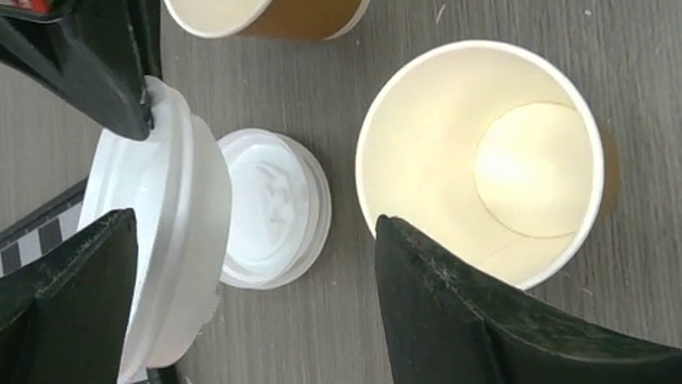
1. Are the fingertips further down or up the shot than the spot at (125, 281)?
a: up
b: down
a: up
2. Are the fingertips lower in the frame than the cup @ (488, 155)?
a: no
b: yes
b: yes
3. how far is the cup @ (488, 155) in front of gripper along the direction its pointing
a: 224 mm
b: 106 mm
b: 106 mm
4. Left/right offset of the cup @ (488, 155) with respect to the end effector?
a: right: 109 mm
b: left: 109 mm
a: right: 109 mm
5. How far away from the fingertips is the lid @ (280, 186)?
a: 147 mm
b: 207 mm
b: 207 mm
